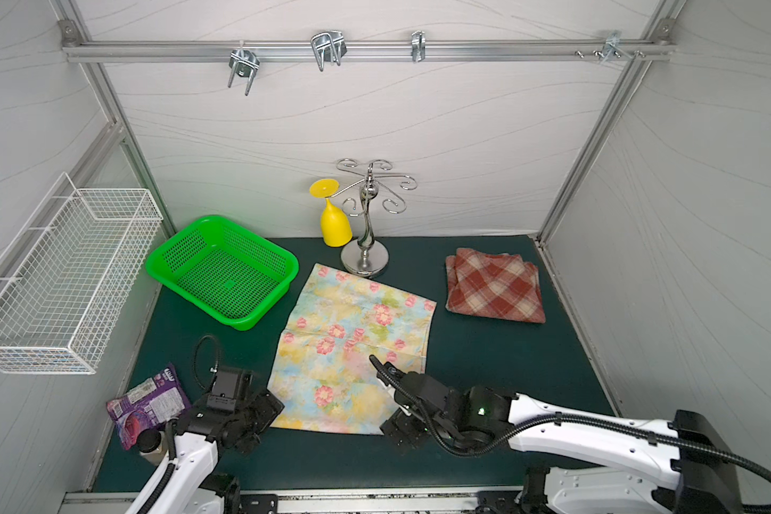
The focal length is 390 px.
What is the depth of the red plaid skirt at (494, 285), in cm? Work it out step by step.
Real size ≈ 26.2 cm
Opposite edges: (446, 279), (542, 291)
Size in the image = √((542 - 446)² + (291 - 279)²) = 97 px
Distance = focal length · real size / size in the image = 390 · 26.2 / 97 = 105.3 cm
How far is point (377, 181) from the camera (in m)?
0.96
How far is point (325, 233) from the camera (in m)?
1.05
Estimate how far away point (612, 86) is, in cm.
92.1
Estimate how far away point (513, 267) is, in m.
1.12
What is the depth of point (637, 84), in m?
0.89
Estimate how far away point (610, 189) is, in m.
0.98
